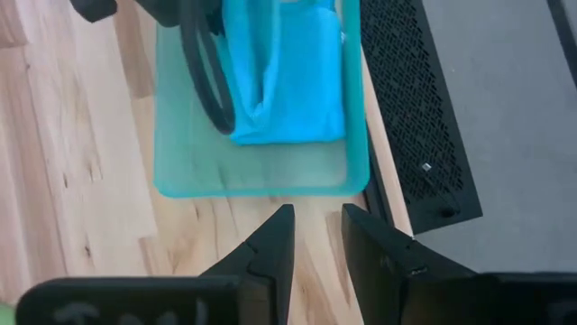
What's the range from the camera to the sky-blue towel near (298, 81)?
Close to 0.301 m.
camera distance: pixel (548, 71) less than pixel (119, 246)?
No
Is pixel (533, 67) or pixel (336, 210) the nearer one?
Closer: pixel (336, 210)
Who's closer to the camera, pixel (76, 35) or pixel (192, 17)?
Pixel (192, 17) sits closer.
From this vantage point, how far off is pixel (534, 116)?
It's 1.226 m away.
